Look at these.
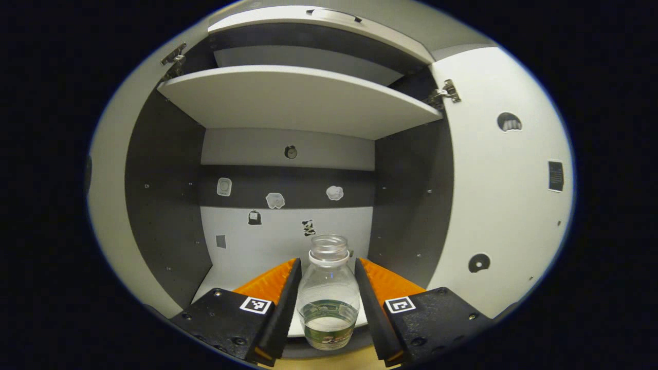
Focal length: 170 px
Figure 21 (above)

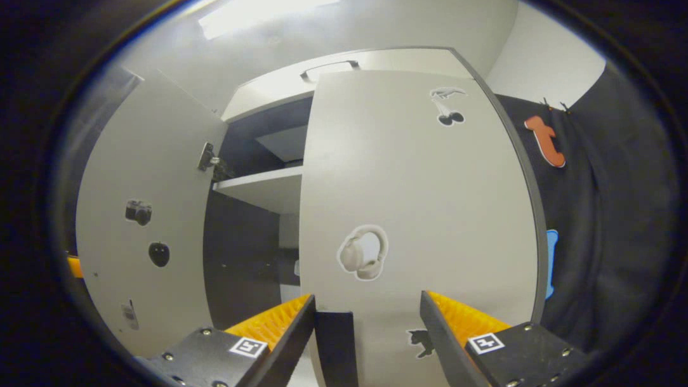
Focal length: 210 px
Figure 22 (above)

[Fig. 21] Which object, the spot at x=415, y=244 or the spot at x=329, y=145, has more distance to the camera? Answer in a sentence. The spot at x=329, y=145 is deeper.
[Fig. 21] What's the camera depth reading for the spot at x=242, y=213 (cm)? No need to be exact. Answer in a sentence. That's 37 centimeters.
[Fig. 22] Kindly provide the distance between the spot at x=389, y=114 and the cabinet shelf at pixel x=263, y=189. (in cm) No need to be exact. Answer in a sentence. My estimate is 27 centimeters.
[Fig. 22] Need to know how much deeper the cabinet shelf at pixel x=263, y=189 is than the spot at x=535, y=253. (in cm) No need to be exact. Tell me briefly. Something like 23 centimeters.
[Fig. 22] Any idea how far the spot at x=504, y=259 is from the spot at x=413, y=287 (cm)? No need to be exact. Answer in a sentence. I get 10 centimeters.
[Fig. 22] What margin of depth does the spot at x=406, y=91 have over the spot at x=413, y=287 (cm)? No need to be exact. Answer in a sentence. Depth difference is 8 centimeters.
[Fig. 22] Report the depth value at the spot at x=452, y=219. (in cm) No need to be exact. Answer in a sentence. That's 17 centimeters.
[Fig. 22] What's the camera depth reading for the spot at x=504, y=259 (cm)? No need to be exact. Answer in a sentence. That's 14 centimeters.
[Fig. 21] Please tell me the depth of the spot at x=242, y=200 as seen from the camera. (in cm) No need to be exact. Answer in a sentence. The depth is 37 centimeters.
